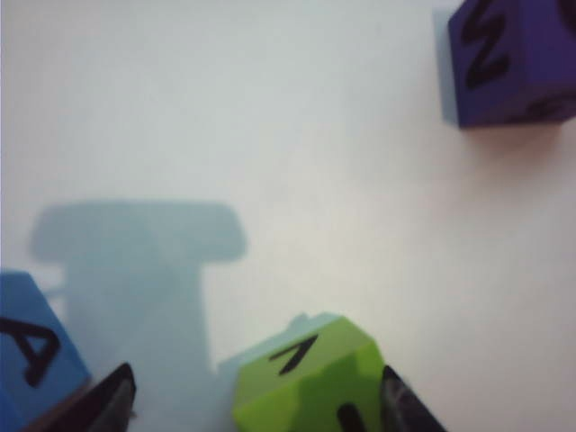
<question>Would a 0.08 m advance of the TCP along its approach vector fall short of the blue block located at (x=42, y=369)?</question>
<answer>No.</answer>
<question>Which direction, left or right, aligns the end effector with the blue block located at (x=42, y=369)?</question>
<answer>Left.</answer>
